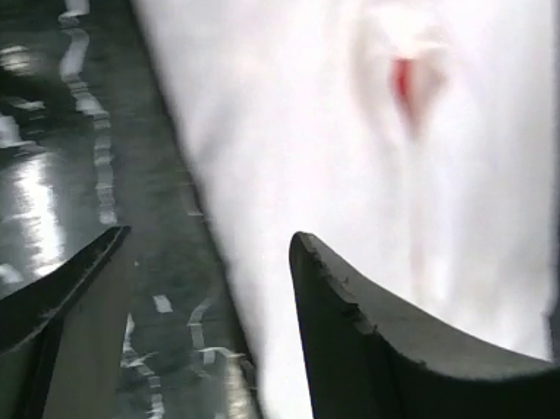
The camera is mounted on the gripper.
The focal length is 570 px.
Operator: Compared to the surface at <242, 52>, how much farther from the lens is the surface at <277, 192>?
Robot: about 3.9 cm
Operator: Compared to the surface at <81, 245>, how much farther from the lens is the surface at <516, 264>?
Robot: about 20.0 cm
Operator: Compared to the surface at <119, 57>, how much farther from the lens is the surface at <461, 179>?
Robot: about 13.6 cm
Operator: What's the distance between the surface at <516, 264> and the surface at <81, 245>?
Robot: about 31.2 cm
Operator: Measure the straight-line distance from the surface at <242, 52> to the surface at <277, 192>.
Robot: about 6.7 cm
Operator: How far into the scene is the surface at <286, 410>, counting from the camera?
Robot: about 31.8 cm
